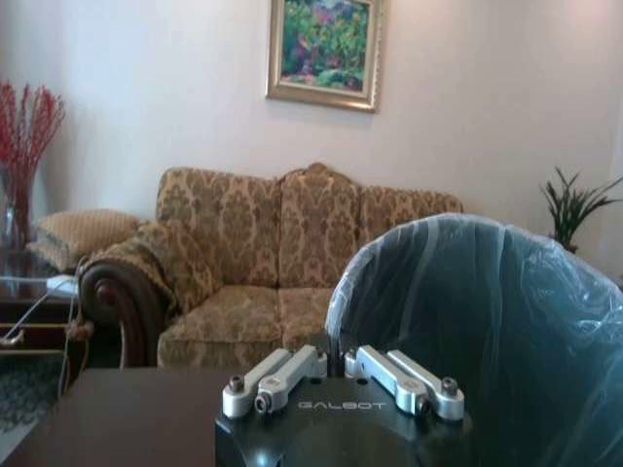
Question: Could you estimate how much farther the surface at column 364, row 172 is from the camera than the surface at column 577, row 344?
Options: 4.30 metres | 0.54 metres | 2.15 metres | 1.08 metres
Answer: 2.15 metres

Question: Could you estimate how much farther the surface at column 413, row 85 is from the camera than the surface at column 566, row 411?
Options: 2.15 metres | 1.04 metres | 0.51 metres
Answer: 2.15 metres

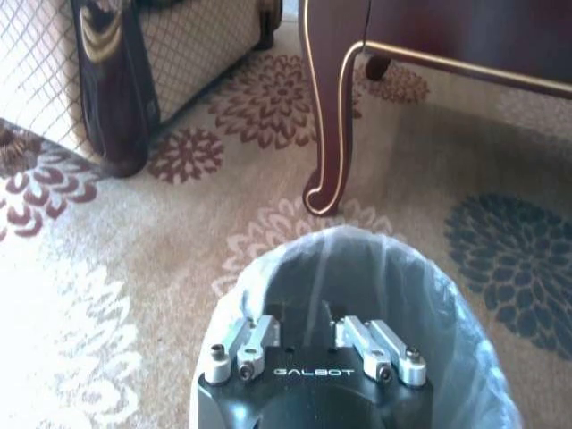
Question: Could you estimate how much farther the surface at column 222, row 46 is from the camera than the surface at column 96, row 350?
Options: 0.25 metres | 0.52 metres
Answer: 0.52 metres

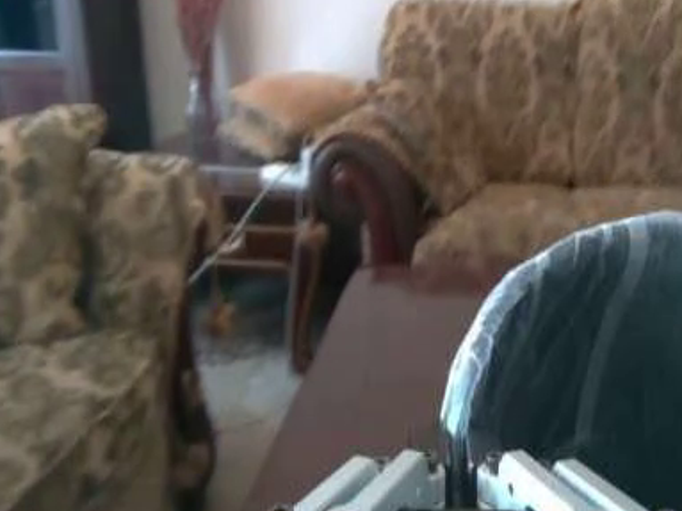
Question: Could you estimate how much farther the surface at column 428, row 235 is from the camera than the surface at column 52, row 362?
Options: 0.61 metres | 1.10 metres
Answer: 0.61 metres

